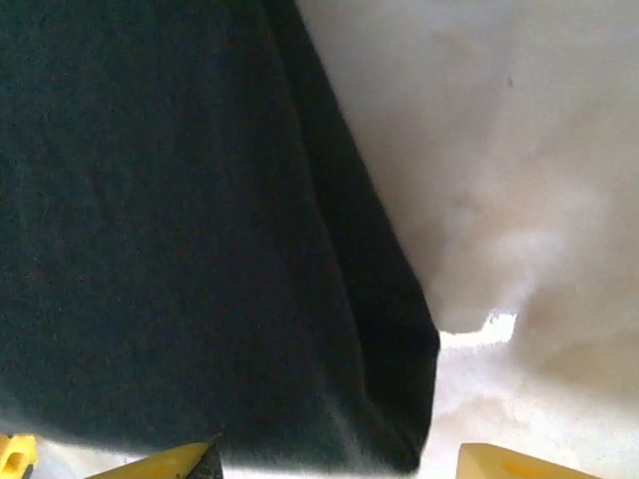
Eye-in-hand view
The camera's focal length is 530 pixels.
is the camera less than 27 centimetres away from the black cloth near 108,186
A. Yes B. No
A
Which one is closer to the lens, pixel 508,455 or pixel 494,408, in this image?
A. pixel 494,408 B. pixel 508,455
B
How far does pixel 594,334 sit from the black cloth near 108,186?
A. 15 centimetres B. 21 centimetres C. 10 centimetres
C
